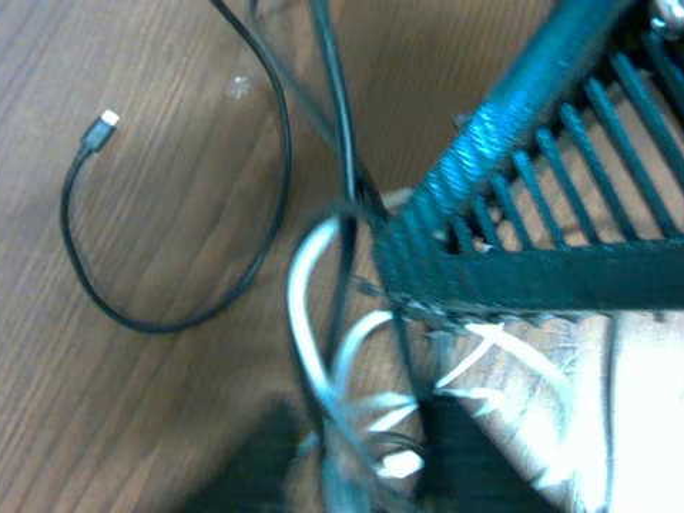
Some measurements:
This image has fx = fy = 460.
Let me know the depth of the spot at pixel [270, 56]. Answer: about 0.297 m
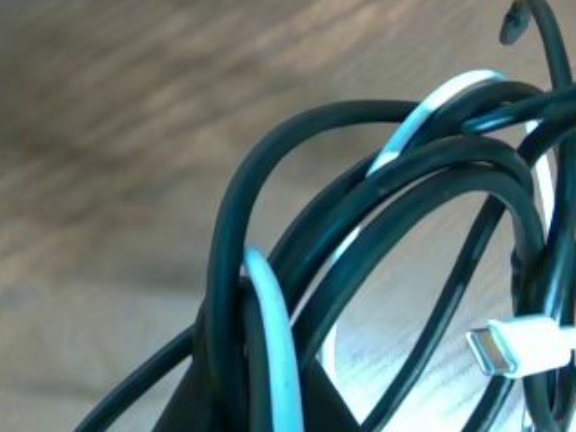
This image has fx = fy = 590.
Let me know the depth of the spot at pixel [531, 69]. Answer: about 0.323 m
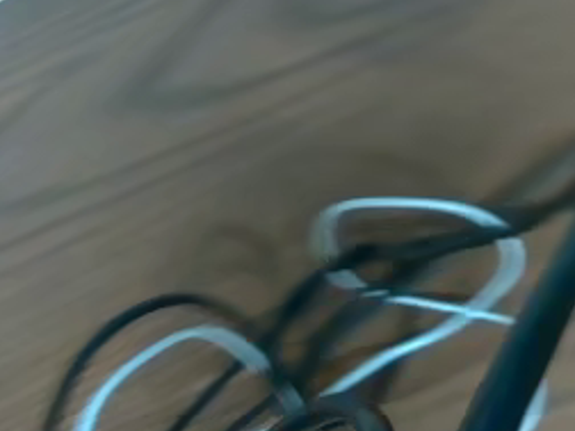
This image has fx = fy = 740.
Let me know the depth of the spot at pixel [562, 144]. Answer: about 0.320 m
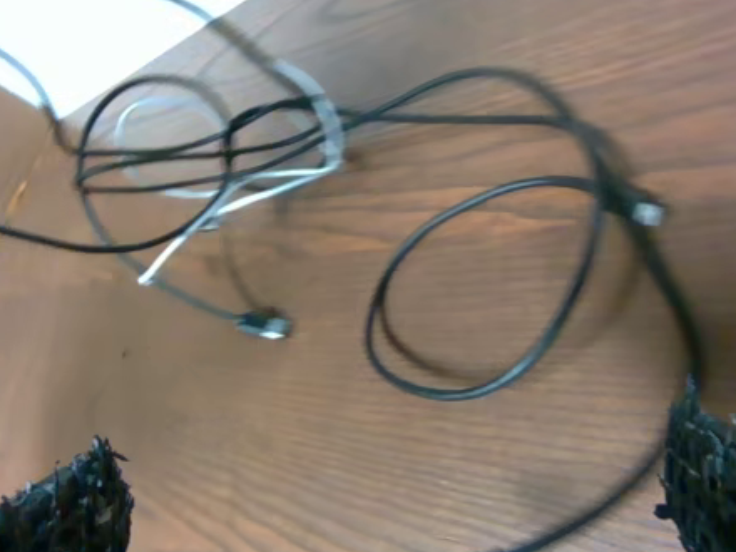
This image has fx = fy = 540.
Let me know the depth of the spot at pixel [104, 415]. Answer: about 0.440 m
